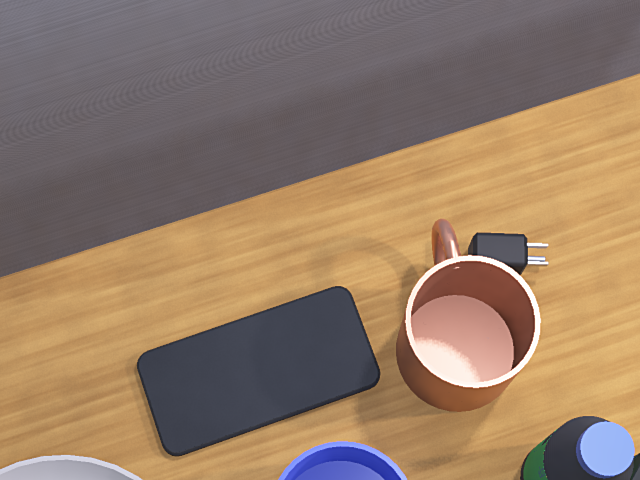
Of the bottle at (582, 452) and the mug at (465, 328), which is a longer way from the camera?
the mug

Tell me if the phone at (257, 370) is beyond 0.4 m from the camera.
yes

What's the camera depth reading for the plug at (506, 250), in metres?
0.912 m

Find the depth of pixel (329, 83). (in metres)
1.559 m

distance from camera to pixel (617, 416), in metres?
0.917 m

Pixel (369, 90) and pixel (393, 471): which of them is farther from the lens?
pixel (369, 90)

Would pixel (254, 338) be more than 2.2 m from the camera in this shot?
no

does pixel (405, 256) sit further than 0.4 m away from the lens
yes

